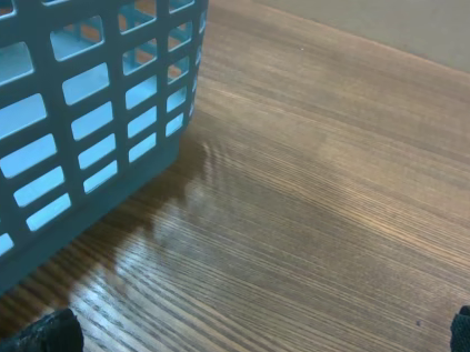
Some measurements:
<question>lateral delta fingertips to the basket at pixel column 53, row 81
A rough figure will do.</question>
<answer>To be in line with the basket at pixel column 53, row 81, the fingertips should slide 91 mm to the left.</answer>
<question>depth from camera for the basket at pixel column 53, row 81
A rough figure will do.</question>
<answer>The depth of the basket at pixel column 53, row 81 is 153 mm.</answer>
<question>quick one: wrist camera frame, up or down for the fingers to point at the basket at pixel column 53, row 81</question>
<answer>To point right at the basket at pixel column 53, row 81, the image-frame shift for the gripper is up.</answer>
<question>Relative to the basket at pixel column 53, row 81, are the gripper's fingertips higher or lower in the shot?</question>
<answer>The gripper's fingertips are lower in the shot.</answer>
